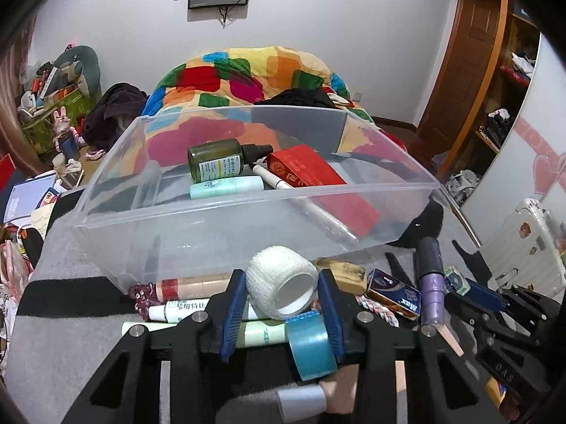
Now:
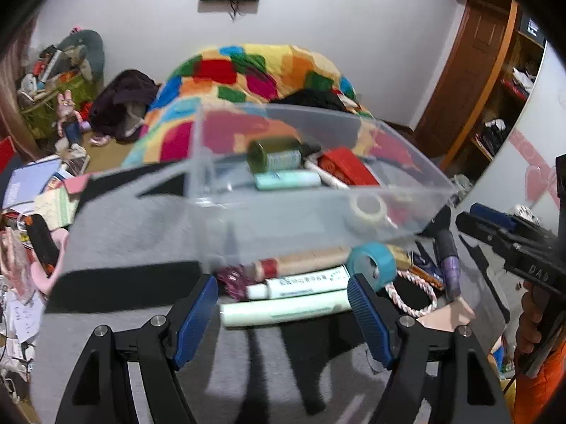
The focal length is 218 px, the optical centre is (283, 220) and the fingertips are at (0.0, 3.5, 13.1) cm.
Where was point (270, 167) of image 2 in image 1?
[205, 175]
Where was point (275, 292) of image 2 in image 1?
[171, 316]
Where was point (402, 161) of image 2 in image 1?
[381, 156]
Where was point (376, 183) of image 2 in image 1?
[341, 182]
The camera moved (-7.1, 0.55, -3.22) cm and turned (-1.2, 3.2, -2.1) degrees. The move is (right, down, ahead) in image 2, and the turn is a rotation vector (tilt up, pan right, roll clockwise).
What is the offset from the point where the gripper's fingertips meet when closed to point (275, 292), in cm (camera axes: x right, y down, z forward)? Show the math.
Match in image 1: (171, 316)
Lens distortion: too large to triangulate
Estimated depth ≈ 14.1 cm
Right of the camera ≈ -0.6 cm
Down from the camera ≈ 4.8 cm
From the fingertips = (right, down, depth) - fingertips = (-0.6, 4.8, 14.1) - (0.0, 3.5, 13.1) = (-0.6, 1.3, 1.0) cm
Between the fingers? maybe
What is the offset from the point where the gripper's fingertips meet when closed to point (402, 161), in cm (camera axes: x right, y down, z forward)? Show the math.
Match in image 1: (381, 156)
Lens distortion: too large to triangulate
Estimated depth ≈ 25.3 cm
Right of the camera ≈ 16.0 cm
Down from the camera ≈ -7.9 cm
From the fingertips = (right, down, depth) - fingertips = (16.0, -7.9, 25.3) - (0.0, 3.5, 13.1) = (16.0, -11.4, 12.2) cm
Between the fingers? no
